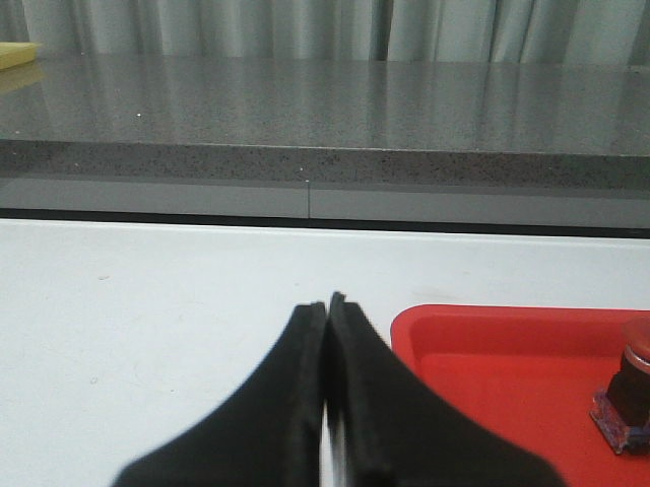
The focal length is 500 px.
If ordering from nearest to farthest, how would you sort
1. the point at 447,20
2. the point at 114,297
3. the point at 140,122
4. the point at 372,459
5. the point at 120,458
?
1. the point at 372,459
2. the point at 120,458
3. the point at 114,297
4. the point at 140,122
5. the point at 447,20

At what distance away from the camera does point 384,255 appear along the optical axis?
20.40 inches

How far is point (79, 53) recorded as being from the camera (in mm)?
1139

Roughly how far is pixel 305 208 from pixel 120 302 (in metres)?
0.221

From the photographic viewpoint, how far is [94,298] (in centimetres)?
44.2

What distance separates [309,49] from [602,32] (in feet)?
2.075

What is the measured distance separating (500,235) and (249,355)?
1.058 ft

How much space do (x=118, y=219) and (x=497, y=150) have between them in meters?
0.432

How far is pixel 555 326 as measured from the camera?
0.373 metres

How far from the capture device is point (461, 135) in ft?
1.870

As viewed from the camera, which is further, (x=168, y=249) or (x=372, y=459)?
(x=168, y=249)

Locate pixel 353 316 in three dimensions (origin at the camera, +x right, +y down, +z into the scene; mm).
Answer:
(6, 22, 113)

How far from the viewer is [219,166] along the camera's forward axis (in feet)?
1.775

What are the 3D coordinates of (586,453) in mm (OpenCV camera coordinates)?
(157, 140, 303)

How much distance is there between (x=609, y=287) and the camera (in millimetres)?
467

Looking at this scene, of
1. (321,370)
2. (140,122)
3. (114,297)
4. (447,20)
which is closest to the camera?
(321,370)

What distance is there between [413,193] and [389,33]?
0.656 meters

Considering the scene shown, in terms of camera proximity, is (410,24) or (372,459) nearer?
(372,459)

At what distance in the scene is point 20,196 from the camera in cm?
57.6

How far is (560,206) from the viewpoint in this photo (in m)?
0.547

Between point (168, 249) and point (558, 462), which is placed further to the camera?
point (168, 249)

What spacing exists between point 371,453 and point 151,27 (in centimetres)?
123.3

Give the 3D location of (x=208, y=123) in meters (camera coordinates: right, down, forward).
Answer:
(-0.143, -0.119, 0.608)
